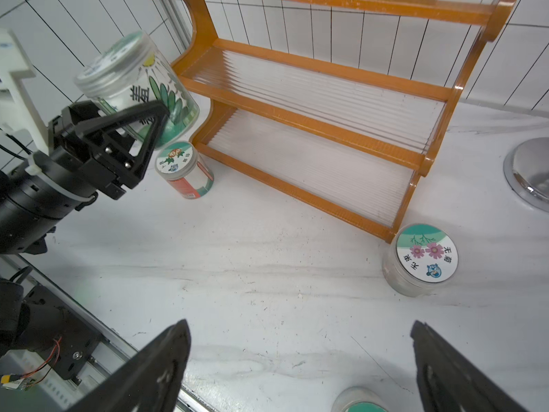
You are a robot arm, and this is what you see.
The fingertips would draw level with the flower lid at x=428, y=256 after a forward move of 18.4 cm.
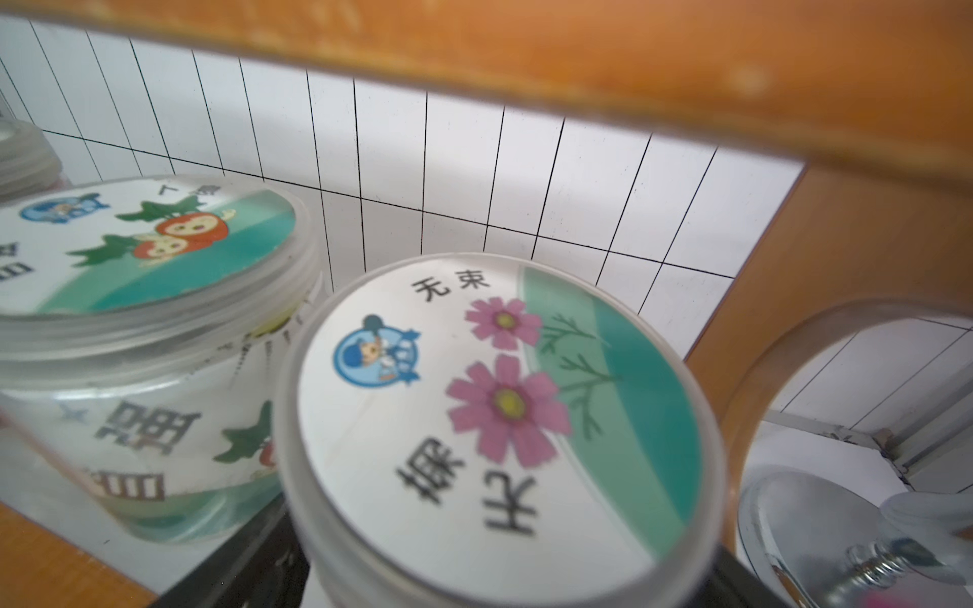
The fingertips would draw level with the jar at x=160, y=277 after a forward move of 0.8 cm.
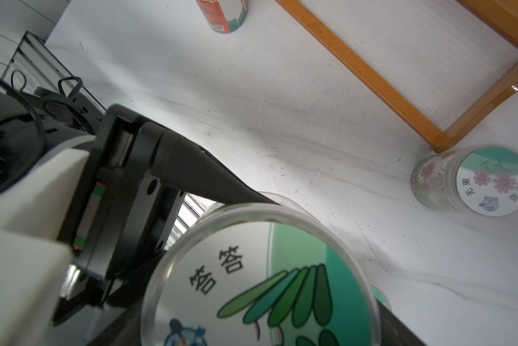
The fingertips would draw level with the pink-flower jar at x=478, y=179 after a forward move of 15.2 cm.
